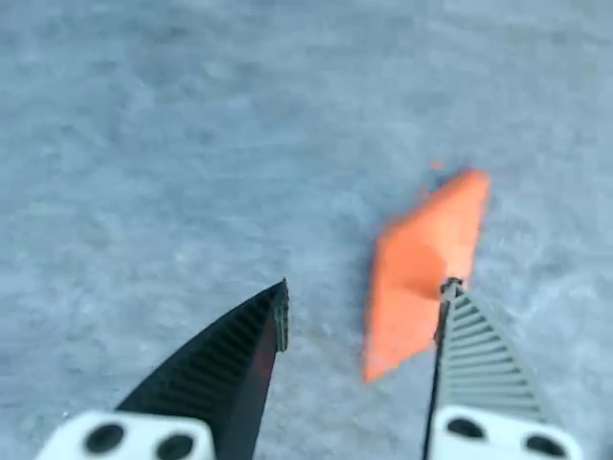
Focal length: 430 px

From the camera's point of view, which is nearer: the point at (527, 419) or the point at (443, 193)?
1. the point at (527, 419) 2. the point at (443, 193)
1

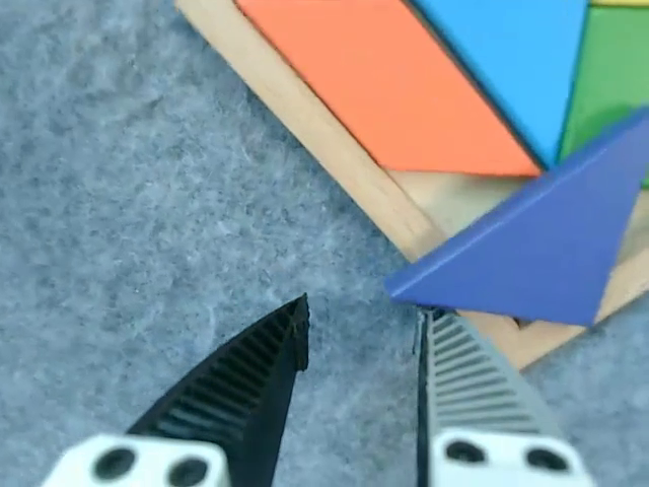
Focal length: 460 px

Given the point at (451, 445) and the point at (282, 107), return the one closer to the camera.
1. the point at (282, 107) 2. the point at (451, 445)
2

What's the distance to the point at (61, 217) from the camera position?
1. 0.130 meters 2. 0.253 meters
1

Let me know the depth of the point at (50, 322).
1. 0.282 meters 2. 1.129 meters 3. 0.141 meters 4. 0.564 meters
3

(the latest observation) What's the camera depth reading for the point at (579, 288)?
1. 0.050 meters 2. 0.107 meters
2

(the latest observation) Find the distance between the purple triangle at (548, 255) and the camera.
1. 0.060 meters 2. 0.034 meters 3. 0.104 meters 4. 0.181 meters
3

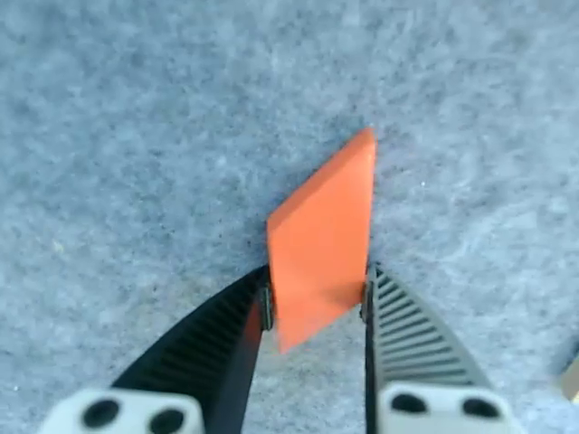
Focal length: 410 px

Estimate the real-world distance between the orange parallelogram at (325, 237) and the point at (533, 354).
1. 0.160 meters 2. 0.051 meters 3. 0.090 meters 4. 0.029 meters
3

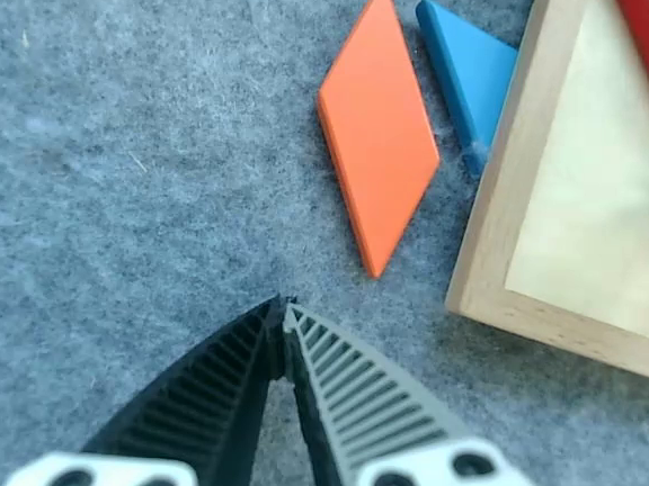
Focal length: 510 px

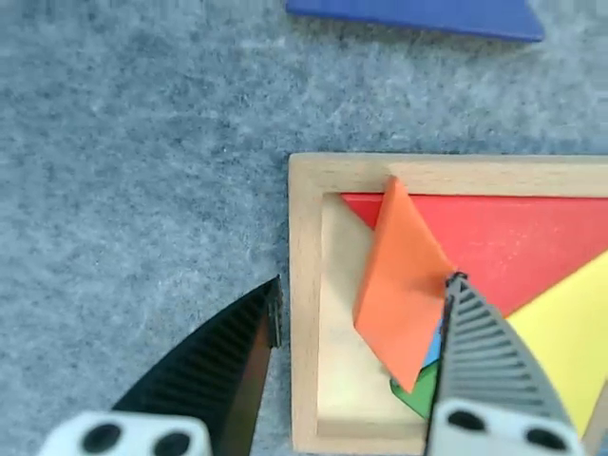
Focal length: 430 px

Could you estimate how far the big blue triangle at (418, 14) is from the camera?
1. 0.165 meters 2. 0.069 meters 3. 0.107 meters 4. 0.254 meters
3

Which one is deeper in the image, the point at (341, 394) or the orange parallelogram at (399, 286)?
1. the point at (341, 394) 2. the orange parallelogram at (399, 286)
1

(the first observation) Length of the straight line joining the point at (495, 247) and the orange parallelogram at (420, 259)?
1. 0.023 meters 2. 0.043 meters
1

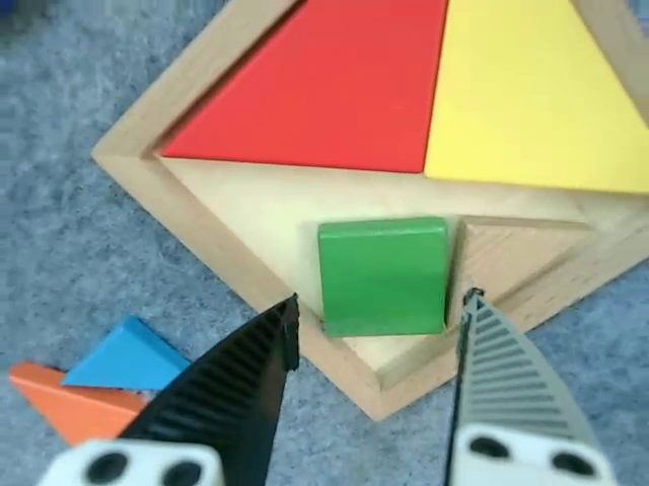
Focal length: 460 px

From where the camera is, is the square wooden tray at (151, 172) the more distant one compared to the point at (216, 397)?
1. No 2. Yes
2

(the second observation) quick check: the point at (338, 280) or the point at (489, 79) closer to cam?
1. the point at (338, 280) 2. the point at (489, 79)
2

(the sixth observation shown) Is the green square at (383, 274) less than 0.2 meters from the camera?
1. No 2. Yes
2

